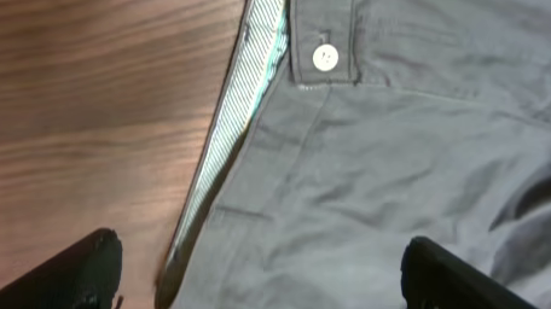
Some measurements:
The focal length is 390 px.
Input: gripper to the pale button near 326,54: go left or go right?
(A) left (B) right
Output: (B)
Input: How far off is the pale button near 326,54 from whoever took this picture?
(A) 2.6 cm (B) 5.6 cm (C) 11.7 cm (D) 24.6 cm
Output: (D)
